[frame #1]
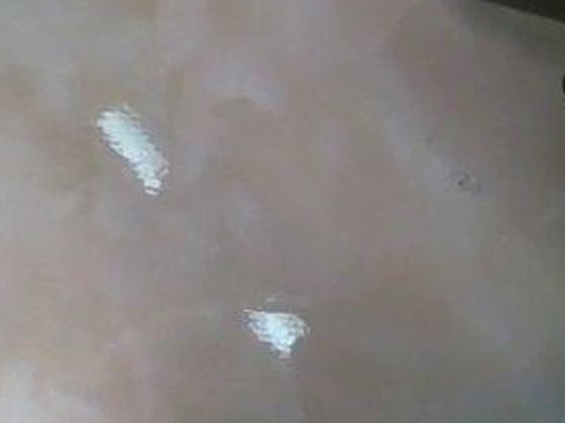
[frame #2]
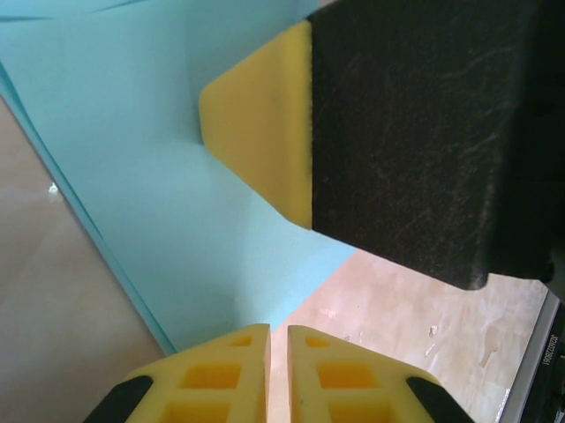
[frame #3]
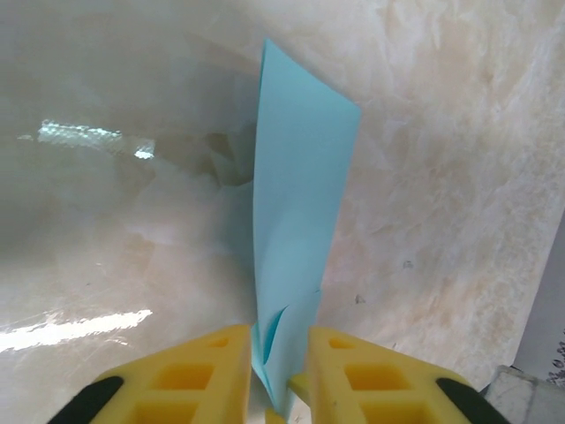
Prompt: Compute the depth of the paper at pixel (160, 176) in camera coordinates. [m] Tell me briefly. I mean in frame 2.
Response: Its depth is about 0.082m.

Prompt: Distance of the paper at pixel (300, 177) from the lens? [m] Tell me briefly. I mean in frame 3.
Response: Roughly 0.157m.

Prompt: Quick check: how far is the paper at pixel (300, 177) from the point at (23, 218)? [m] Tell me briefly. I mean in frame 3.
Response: I get 0.103m.

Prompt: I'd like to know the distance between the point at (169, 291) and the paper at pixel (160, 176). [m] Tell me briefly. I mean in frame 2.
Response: My estimate is 0.028m.

